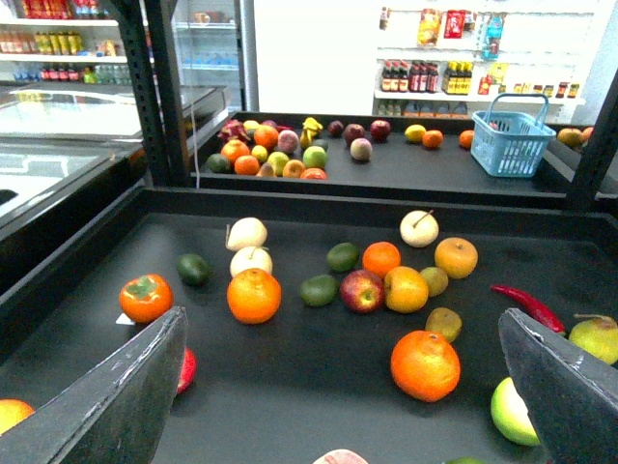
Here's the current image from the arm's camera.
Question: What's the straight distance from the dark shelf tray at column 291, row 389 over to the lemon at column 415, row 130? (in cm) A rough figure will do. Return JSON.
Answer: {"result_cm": 127}

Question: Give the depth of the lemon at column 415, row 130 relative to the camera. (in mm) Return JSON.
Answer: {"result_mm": 1560}

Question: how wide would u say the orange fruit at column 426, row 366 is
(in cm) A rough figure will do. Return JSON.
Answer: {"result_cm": 10}

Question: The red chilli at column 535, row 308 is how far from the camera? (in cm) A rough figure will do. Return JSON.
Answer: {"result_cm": 70}

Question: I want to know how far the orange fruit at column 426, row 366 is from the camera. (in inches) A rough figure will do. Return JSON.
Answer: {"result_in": 21}

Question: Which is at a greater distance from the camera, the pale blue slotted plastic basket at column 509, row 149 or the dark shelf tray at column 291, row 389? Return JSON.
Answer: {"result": "pale blue slotted plastic basket"}

